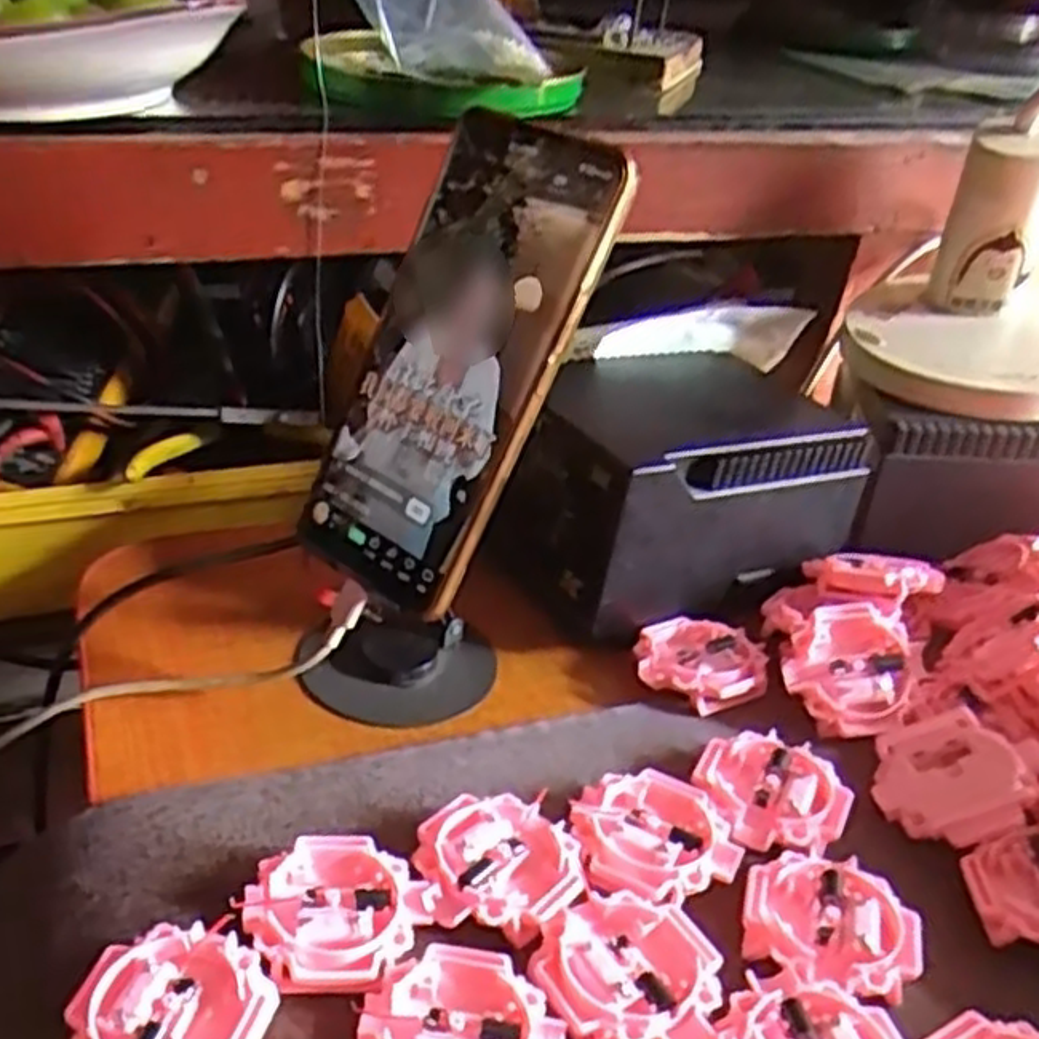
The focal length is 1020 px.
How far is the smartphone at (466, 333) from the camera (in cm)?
35.9
